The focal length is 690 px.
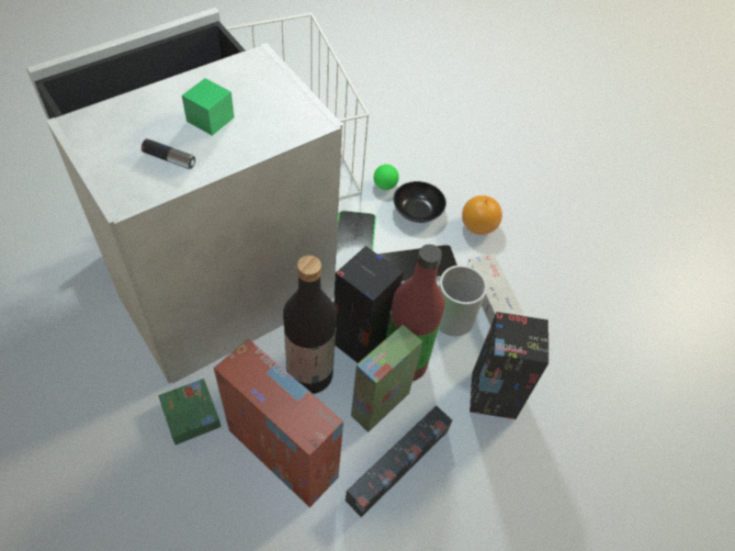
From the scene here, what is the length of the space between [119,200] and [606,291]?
0.87m

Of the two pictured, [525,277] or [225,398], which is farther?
[525,277]

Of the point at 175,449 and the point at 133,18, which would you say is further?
the point at 133,18

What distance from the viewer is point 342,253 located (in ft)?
4.16

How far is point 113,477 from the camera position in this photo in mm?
1012

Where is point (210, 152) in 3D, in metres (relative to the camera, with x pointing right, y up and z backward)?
(-0.194, 0.152, -0.852)

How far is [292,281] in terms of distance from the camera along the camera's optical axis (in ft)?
3.60

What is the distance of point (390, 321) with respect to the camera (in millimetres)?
1036

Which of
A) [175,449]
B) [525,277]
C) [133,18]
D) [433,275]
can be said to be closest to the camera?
[433,275]

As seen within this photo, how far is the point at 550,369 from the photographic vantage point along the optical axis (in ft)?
3.82

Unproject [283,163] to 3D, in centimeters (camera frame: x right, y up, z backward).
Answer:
(-10.7, 14.3, -87.6)

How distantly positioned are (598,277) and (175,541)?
85.1 centimetres

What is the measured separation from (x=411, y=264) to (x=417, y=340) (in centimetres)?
30.2

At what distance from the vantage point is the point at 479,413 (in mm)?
1107

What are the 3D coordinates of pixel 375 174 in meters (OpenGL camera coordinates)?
(0.015, 0.199, -1.349)

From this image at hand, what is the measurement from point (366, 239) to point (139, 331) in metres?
0.43

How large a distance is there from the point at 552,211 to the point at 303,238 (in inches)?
22.96

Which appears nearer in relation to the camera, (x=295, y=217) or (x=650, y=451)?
(x=295, y=217)

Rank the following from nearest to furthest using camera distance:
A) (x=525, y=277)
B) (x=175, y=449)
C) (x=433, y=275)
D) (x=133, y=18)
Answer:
1. (x=433, y=275)
2. (x=175, y=449)
3. (x=525, y=277)
4. (x=133, y=18)

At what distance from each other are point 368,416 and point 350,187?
20.35 inches

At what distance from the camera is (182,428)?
1.03 metres

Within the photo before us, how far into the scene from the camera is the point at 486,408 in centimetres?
108.8

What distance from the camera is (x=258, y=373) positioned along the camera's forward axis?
0.90 m
